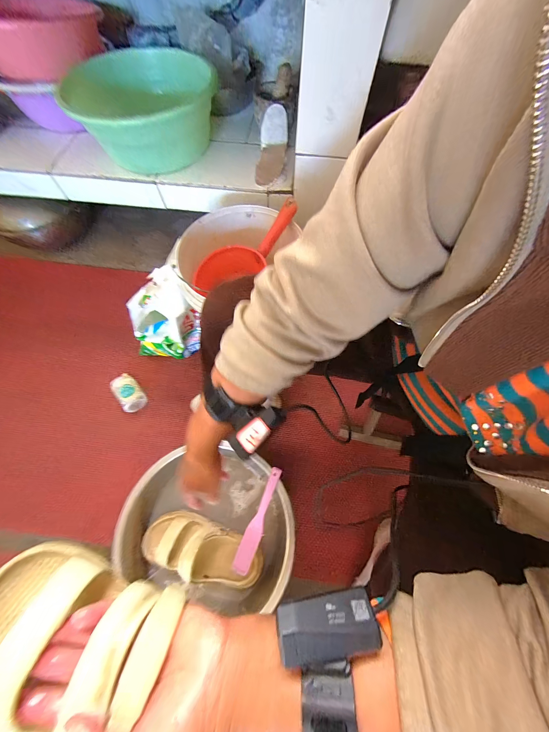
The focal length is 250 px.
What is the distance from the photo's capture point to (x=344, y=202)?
0.172 m

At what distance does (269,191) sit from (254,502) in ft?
2.589

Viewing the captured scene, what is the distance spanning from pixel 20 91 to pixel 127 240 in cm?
40.4

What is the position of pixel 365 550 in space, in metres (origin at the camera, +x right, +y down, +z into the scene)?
(0.211, 0.429, 0.584)

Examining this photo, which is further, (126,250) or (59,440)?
(126,250)

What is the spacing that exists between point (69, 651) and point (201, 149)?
889 millimetres

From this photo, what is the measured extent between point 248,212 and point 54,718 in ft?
2.565

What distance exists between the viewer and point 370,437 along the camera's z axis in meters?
0.704

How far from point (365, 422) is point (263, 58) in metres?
1.159

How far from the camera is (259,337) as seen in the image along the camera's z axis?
0.250 meters

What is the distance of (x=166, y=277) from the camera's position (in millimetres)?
602

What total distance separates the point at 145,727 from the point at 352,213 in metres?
0.373

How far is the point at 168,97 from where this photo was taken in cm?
72.6

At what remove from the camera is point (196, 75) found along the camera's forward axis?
659mm

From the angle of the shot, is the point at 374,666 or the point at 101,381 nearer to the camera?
the point at 374,666

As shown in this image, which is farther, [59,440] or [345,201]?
[59,440]

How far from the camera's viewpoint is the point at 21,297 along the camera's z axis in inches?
34.85

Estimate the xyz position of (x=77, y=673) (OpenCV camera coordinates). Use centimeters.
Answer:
(-14.9, 23.3, 19.0)

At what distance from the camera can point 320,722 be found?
0.163 meters

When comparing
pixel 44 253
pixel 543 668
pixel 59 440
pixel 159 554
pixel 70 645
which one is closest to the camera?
pixel 543 668

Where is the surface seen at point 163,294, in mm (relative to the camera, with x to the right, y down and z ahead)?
(-261, -168, 591)

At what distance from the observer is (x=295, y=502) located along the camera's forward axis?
25.94 inches

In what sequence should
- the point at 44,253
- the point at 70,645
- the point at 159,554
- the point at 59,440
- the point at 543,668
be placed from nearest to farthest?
the point at 543,668 → the point at 70,645 → the point at 159,554 → the point at 59,440 → the point at 44,253
